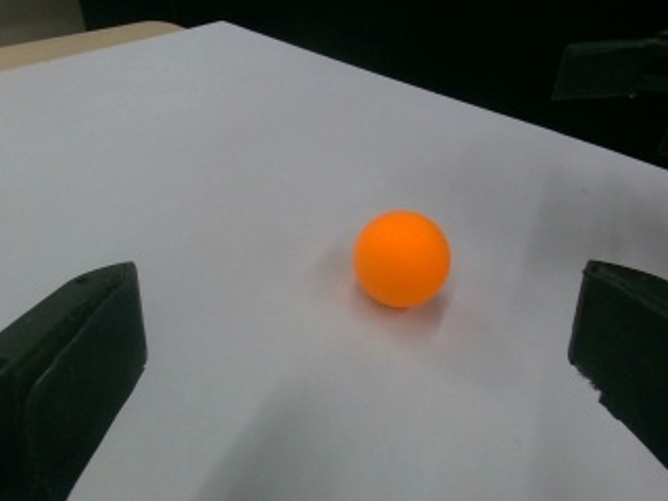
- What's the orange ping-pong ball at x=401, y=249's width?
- Around 3.8 cm.
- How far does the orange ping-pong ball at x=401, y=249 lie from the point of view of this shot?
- Around 17.5 cm.
